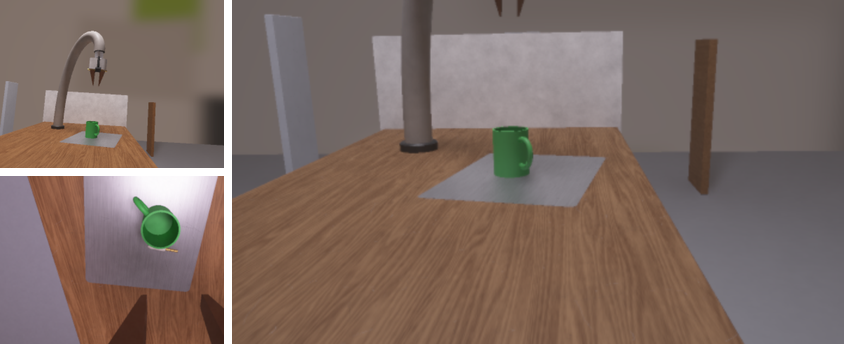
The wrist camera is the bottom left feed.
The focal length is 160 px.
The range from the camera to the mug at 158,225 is 0.342 m.
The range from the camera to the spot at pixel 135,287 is 0.426 m.
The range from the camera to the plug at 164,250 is 0.356 m.
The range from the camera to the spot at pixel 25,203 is 1.355 m.
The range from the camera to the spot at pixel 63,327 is 1.818 m.
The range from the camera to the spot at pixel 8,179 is 1.307 m.
